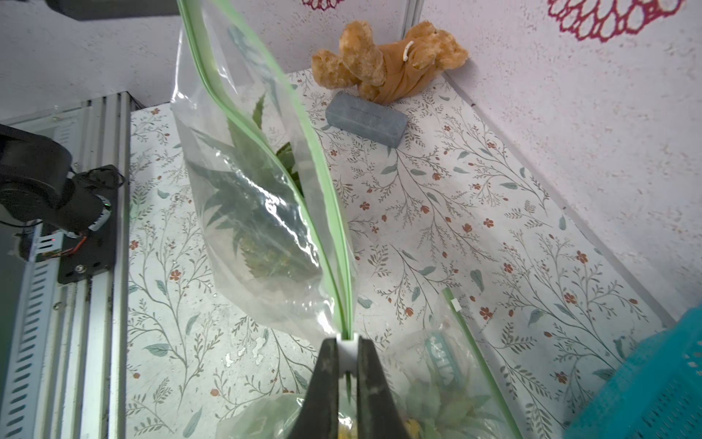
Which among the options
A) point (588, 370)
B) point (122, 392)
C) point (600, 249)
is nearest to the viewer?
point (122, 392)

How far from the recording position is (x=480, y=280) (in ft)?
1.250

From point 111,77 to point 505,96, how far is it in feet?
2.801

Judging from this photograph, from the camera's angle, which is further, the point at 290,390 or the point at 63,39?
the point at 63,39

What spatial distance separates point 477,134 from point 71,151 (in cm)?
81.9

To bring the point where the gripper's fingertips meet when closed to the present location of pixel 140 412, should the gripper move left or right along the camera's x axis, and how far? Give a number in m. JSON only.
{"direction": "left", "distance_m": 0.252}

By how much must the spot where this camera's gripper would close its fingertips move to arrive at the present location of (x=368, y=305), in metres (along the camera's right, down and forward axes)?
(0.029, 0.073, 0.267)

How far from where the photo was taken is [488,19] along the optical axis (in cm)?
50.5

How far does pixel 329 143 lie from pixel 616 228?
0.527 metres

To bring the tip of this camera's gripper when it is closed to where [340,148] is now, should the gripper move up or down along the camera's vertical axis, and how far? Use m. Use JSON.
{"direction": "up", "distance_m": 0.177}

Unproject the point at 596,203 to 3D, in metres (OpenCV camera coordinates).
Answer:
(0.439, -0.019, 0.432)

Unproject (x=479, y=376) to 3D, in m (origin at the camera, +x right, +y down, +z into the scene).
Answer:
(0.171, 0.197, 0.320)

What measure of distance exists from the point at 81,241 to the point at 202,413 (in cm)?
30.9

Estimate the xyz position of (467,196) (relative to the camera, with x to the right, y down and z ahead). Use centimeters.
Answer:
(22.0, -3.2, 45.3)

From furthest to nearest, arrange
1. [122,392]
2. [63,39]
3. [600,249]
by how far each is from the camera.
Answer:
[63,39], [600,249], [122,392]

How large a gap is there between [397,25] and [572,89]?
0.491 m

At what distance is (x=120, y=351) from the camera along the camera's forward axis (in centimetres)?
32.5

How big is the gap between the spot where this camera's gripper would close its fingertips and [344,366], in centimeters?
0.7

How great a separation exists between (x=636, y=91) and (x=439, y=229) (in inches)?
12.65

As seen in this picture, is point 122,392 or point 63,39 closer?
point 122,392

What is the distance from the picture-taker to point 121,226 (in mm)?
407

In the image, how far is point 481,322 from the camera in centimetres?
35.3

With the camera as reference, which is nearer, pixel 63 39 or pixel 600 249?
pixel 600 249

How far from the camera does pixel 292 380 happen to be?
314 millimetres

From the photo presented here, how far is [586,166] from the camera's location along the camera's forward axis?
428mm

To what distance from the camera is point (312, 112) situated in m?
0.545

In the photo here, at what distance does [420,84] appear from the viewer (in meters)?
0.530
